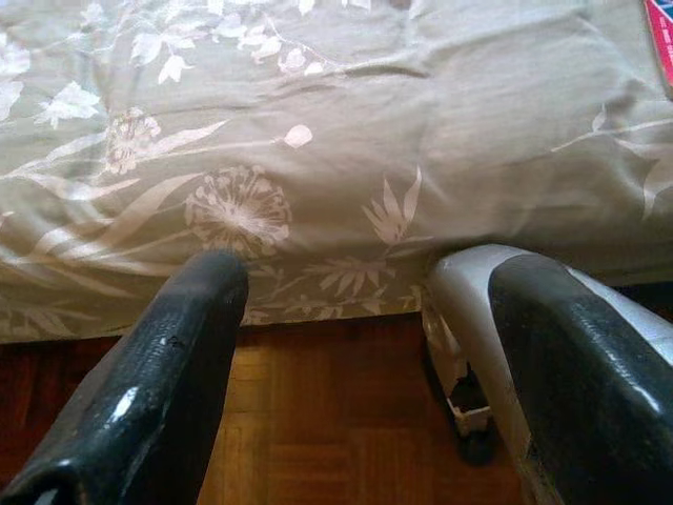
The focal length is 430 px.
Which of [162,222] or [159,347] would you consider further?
[162,222]

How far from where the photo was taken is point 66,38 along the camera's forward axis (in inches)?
16.08

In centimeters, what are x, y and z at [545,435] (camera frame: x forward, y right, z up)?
(7.7, 3.9, -3.4)

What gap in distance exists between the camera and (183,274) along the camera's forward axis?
0.276 feet

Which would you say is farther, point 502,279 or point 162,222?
point 162,222

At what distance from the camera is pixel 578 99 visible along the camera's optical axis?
12.08 inches

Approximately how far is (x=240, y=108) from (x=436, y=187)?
0.17m

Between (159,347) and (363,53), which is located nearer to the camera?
(159,347)

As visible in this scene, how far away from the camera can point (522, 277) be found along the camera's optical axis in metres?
0.09

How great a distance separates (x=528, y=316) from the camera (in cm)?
8.3

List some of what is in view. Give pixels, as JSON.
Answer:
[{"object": "wooden floor", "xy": [317, 421]}]

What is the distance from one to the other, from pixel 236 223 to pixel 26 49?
288 millimetres

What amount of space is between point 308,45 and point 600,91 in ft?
0.77

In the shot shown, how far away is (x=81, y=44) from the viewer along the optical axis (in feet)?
1.32

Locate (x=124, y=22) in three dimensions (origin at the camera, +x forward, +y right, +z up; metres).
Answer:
(0.403, -0.200, 0.222)

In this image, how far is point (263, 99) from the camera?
0.35 m

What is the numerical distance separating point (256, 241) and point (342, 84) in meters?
0.15

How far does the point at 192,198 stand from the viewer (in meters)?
0.34
